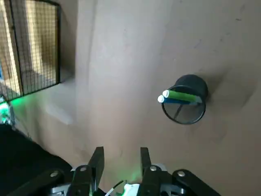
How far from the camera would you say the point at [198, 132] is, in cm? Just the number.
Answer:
43.8
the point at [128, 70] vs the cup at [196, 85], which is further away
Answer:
point at [128, 70]
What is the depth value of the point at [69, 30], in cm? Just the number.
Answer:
52.2
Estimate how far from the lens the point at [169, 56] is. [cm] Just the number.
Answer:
39.6
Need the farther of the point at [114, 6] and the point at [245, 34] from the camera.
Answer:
point at [114, 6]
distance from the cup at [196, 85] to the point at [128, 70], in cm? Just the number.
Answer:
20.6
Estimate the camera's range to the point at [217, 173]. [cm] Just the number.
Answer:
45.9
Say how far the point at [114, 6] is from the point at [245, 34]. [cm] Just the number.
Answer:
31.3
